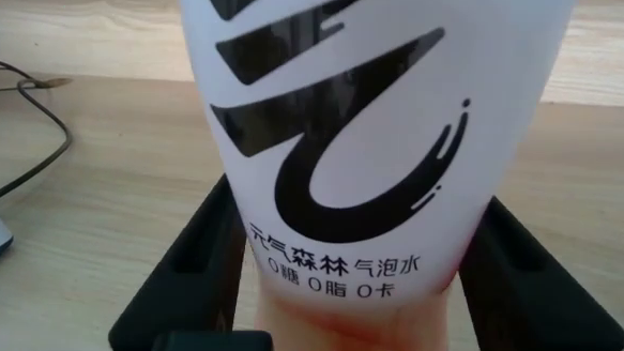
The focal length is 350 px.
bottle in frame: Yes.
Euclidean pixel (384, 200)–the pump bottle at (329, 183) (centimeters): Not in this picture.
